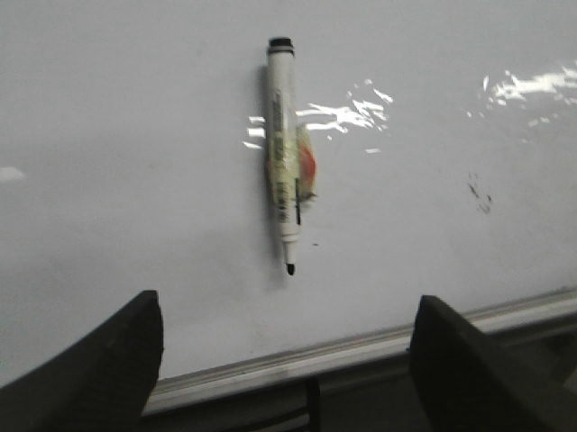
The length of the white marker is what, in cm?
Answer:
13.2
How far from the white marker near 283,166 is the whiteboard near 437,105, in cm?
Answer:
11.0
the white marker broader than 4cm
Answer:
no
